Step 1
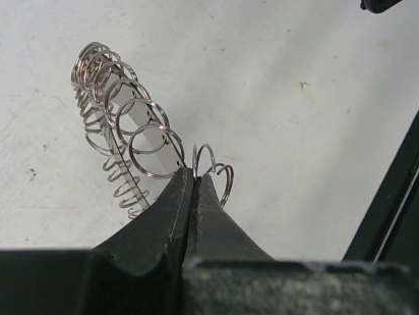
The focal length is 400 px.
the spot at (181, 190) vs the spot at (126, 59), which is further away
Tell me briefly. It's the spot at (126, 59).
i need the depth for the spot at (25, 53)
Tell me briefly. The spot at (25, 53) sits about 15.1 inches away.
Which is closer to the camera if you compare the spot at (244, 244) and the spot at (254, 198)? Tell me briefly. The spot at (244, 244) is closer to the camera.
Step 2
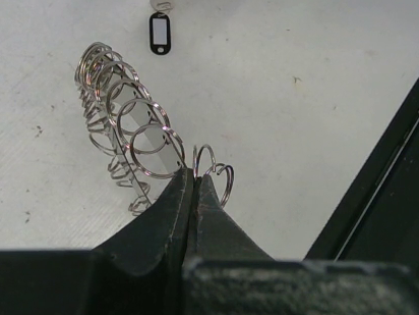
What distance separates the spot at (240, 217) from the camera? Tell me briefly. 14.7 inches, roughly.
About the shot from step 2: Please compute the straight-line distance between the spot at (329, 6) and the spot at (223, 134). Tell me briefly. Somewhere around 8.1 inches.
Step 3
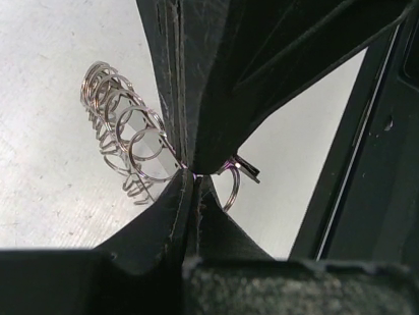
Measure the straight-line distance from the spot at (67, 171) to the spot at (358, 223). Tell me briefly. Straight line: 10.3 inches.
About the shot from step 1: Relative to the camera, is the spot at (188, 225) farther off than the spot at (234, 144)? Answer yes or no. no
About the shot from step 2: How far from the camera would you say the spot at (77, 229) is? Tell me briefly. Close to 13.8 inches.
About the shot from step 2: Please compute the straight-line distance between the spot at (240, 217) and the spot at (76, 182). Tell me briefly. Roughly 6.0 inches.
